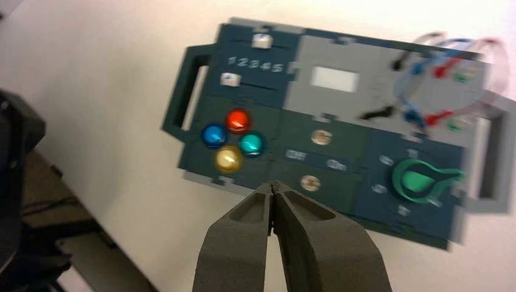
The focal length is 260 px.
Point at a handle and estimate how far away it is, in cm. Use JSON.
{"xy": [199, 53], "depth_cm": 33.9}
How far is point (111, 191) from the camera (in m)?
0.42
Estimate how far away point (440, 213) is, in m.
0.27
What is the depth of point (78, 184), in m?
0.43
